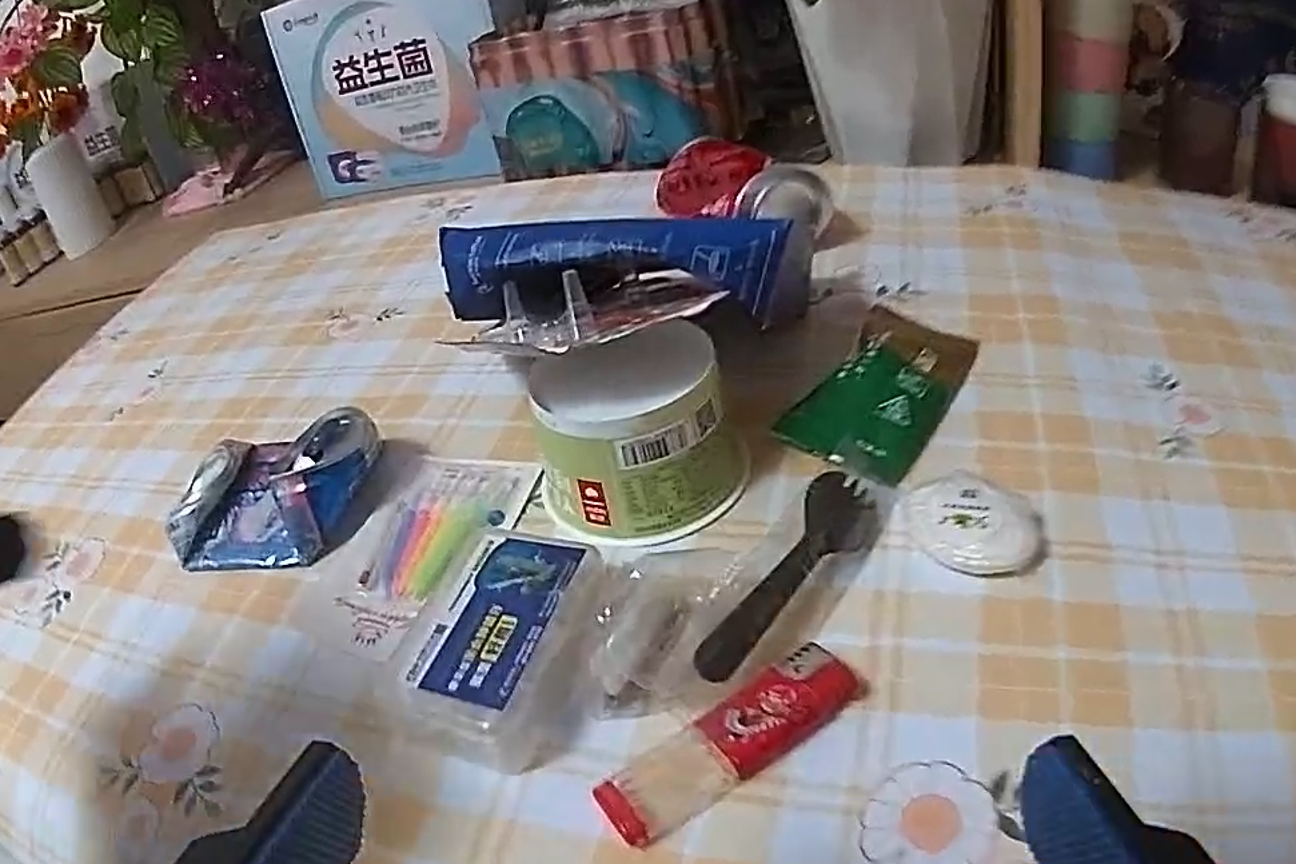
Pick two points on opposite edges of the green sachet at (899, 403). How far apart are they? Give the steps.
Real span ≈ 4.8 cm
Edge pixels: (839, 367), (938, 426)
Span in the image = √((938 - 839)² + (426 - 367)²) = 115 px
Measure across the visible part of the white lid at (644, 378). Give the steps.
Real span ≈ 6.7 cm
Edge pixels: (535, 410), (713, 358)
Span in the image = √((713 - 535)² + (410 - 358)²) = 185 px
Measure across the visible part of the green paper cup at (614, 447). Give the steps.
Real span ≈ 6.8 cm
Edge pixels: (545, 468), (723, 415)
Span in the image = √((723 - 545)² + (468 - 415)²) = 186 px
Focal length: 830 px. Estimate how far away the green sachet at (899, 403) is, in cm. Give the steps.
Depth = focal length × real span / span in the image = 830 × 4.8 / 115 = 34.6 cm
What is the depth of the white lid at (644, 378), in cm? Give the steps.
Depth = focal length × real span / span in the image = 830 × 6.7 / 185 = 30.1 cm
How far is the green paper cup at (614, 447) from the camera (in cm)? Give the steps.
Depth = focal length × real span / span in the image = 830 × 6.8 / 186 = 30.3 cm
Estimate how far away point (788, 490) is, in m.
0.320
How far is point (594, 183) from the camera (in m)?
0.595
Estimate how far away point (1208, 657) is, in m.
0.235
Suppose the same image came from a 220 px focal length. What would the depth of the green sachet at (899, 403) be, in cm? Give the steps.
Depth = focal length × real span / span in the image = 220 × 4.8 / 115 = 9.2 cm
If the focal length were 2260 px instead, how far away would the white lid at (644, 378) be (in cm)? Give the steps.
Depth = focal length × real span / span in the image = 2260 × 6.7 / 185 = 81.8 cm
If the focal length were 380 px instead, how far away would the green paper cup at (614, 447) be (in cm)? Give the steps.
Depth = focal length × real span / span in the image = 380 × 6.8 / 186 = 13.9 cm
